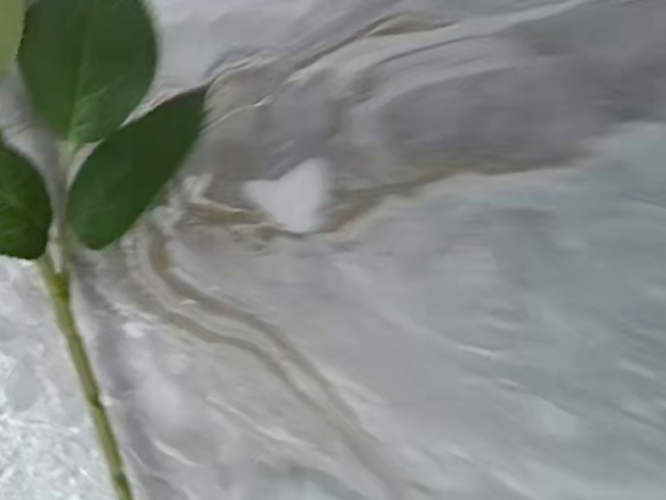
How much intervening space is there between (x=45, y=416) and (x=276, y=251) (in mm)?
82

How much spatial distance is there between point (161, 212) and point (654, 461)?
0.405ft

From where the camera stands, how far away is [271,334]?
0.194 m

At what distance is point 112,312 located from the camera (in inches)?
7.72

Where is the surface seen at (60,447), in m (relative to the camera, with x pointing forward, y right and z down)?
(0.192, -0.078, 0.055)

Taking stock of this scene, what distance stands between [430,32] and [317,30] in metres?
0.029

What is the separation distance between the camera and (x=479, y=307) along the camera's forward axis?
191 millimetres

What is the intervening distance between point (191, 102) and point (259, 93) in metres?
0.020

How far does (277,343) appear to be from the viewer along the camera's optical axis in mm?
193

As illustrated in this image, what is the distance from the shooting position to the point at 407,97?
201mm

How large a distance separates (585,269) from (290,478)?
0.272 ft

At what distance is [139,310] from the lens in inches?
7.72

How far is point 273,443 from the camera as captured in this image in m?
0.189

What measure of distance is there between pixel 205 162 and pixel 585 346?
0.325 ft

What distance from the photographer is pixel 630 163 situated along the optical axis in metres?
0.195

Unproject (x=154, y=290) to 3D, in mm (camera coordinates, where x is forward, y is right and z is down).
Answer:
(197, -51, 11)

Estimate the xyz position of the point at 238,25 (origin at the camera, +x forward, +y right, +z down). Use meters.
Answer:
(0.206, -0.028, -0.063)

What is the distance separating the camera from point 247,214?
0.652 feet
